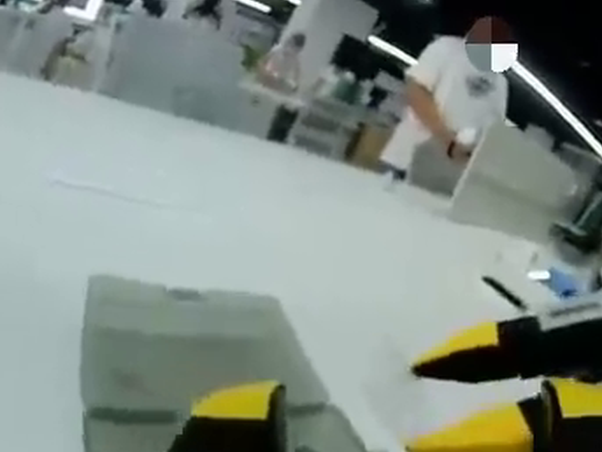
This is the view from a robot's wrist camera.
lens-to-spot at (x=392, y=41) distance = 170.4 inches
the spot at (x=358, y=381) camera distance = 12.6 inches
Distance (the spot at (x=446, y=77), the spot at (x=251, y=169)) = 42.7 inches
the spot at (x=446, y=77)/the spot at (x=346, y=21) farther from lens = The spot at (x=346, y=21)
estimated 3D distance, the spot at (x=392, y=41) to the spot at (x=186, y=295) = 191.8 inches
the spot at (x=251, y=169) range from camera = 32.7 inches
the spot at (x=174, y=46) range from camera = 41.6 inches
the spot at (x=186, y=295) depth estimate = 11.3 inches
